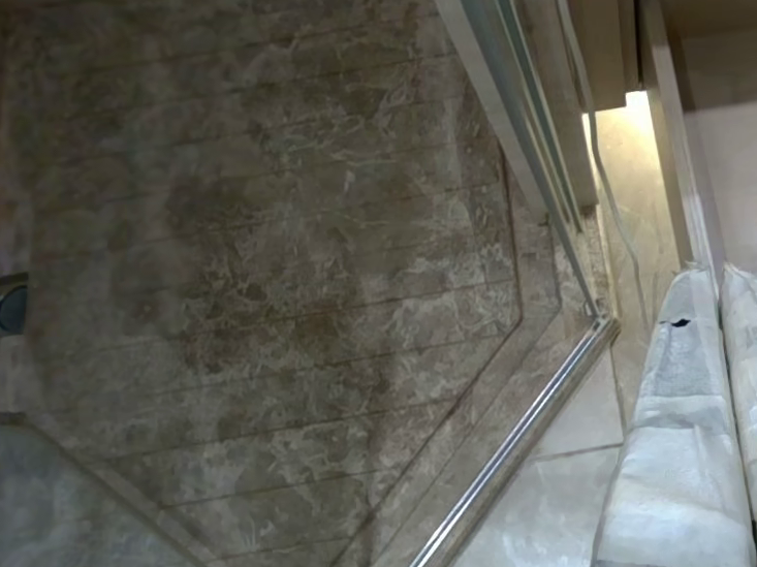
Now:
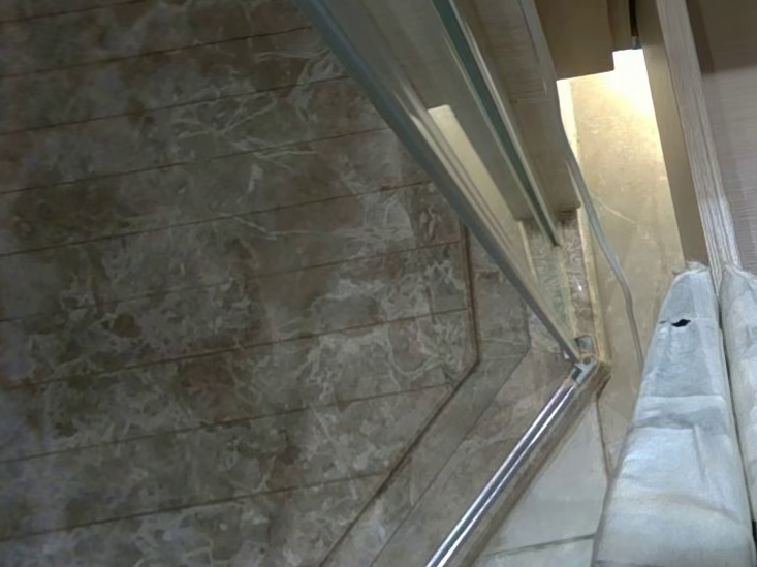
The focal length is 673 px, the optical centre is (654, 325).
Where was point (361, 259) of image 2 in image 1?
[432, 243]
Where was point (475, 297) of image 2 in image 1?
[519, 271]
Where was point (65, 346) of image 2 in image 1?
[210, 307]
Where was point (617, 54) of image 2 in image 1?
[628, 94]
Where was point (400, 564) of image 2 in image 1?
[466, 464]
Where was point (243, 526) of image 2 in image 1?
[349, 438]
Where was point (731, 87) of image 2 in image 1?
[707, 120]
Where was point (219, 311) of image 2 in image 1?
[325, 281]
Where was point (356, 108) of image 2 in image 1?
[425, 128]
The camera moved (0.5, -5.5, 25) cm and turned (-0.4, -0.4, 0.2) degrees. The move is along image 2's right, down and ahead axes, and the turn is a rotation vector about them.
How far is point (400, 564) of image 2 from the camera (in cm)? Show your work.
In image 1: (466, 464)
Lens distortion: small
Corrected for the turn = (466, 464) rotated by (0.4, 0.4, -0.2) degrees = (472, 459)
Parallax in y = 459 - 564 = -105 px
Pixels from centre = 459 - 325 = 134 px
Depth = (focal length * move down - pixels from centre * move ahead) / parallax = (673 * (-5.5) - 134 * 25) / (-105) = (-3701.5 - 3350) / (-105) = -7051.5 / (-105) = 67.2 cm
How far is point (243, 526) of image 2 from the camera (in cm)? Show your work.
In image 1: (349, 438)
Lens distortion: small
Corrected for the turn = (349, 438) rotated by (0.4, 0.4, -0.2) degrees = (355, 434)
Parallax in x = 355 - 243 = 112 px
Pixels from centre = 355 - 654 = -299 px
Depth = (focal length * move right - pixels from centre * move ahead) / parallax = (673 * 0.5 - (-299) * 25) / 112 = (336.5 - (-7475)) / 112 = 7811.5 / 112 = 69.7 cm
